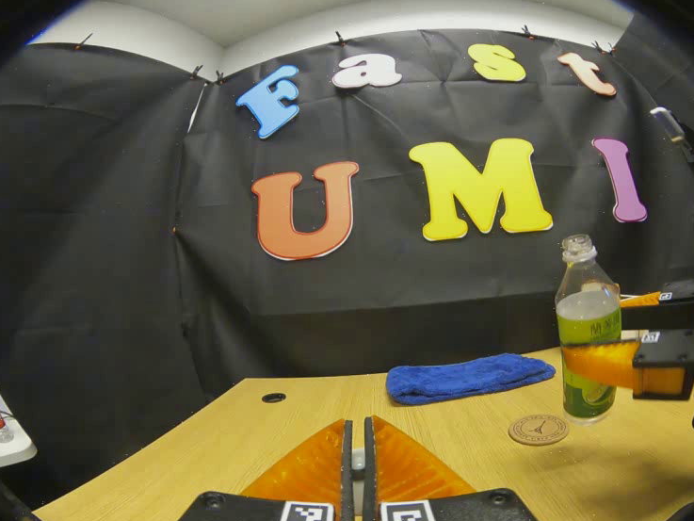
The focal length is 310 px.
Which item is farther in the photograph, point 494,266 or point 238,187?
point 238,187

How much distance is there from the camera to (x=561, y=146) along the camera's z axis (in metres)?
0.646

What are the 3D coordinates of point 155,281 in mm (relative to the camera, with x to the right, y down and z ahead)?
(-578, 53, 778)

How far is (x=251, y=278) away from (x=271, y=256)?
0.297 feet

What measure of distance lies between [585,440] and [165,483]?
55.4 cm

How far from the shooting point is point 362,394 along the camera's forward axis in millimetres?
567

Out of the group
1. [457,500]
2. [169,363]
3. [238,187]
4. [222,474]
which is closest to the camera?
[457,500]

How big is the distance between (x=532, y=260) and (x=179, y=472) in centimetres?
86.6

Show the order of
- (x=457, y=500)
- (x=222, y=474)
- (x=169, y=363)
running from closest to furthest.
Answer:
1. (x=457, y=500)
2. (x=222, y=474)
3. (x=169, y=363)

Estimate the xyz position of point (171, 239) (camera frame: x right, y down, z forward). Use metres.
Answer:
(-0.567, -0.093, 0.860)

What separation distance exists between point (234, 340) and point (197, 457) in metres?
0.533

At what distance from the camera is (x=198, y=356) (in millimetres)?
814

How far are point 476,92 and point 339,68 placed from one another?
0.501 m

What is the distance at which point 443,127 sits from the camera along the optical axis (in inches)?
30.14

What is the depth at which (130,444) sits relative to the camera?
52.9 cm

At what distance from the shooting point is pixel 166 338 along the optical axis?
75.7cm

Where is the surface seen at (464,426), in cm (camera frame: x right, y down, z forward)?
(17.9, 27.8, 36.2)

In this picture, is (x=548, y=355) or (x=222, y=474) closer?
(x=222, y=474)

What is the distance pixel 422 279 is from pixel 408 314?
4.07 inches

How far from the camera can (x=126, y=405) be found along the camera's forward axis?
574mm

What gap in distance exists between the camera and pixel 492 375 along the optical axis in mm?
504

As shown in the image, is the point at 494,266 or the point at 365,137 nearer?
the point at 494,266

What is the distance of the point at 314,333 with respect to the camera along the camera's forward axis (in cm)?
76.0
